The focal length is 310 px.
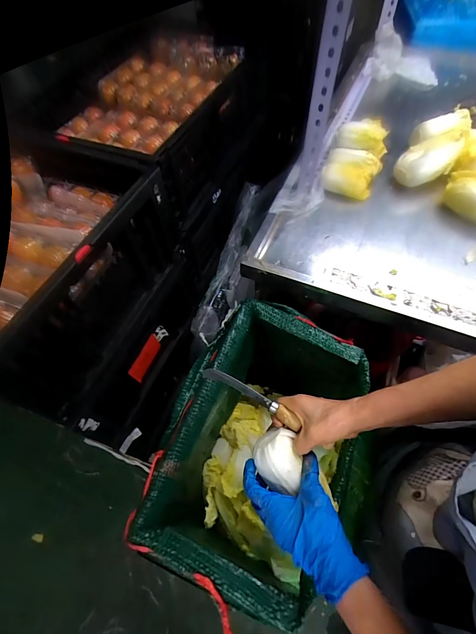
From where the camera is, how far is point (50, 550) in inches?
41.70

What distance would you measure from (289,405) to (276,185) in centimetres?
61.0

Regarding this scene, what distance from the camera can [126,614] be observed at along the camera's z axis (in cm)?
96.8

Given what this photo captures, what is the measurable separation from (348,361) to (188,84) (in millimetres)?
785

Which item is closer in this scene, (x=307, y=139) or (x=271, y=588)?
(x=271, y=588)

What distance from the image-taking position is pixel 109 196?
22.39 inches

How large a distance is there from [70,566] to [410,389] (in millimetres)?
1251

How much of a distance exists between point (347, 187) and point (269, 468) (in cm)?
58.0

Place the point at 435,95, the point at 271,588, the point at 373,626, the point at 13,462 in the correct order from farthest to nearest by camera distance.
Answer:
the point at 13,462
the point at 435,95
the point at 271,588
the point at 373,626

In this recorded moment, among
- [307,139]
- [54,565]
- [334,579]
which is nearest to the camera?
[334,579]

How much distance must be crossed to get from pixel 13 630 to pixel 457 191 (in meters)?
1.690

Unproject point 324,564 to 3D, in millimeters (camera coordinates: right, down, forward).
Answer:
(88, 252, 318)

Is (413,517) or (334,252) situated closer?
(413,517)

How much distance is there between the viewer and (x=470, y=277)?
0.564 metres

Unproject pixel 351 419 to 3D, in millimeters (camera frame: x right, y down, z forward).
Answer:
(138, 125, 381)

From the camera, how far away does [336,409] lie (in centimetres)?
39.3

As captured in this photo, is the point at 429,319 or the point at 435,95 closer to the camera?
the point at 429,319

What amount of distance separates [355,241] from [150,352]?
1.628 feet

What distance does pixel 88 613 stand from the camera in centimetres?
97.6

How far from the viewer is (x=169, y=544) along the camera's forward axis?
387 millimetres

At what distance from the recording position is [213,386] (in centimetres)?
49.1

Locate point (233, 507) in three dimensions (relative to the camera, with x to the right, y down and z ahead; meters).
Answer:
(-0.009, 0.378, 0.619)

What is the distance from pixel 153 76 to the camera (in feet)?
2.646
